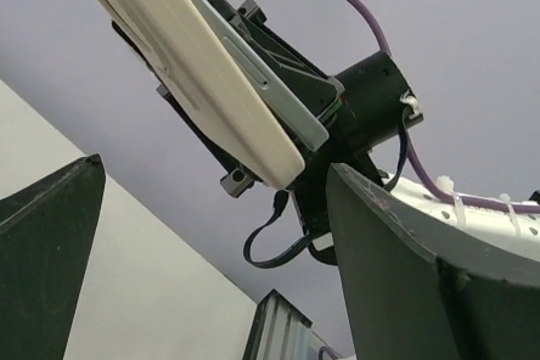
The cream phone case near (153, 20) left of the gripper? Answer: Yes.
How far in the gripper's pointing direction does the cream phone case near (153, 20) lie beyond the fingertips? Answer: 3.7 cm.
